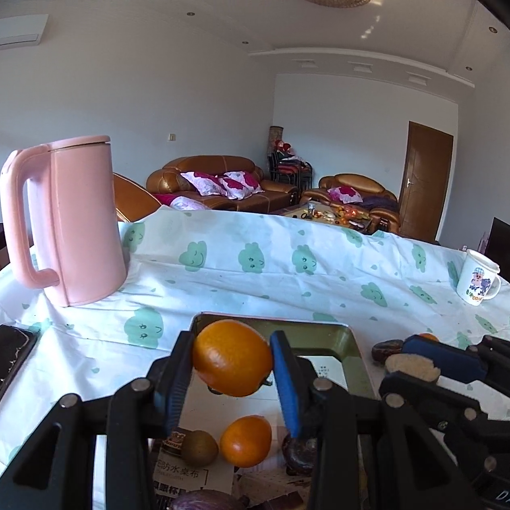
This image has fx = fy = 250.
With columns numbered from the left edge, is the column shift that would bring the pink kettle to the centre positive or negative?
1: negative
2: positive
2: positive
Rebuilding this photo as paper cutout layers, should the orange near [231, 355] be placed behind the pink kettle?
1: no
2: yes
1: no
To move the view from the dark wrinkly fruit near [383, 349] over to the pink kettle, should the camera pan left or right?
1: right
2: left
2: left
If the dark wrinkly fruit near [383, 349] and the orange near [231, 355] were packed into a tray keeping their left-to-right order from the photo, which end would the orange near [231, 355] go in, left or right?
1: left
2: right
1: left
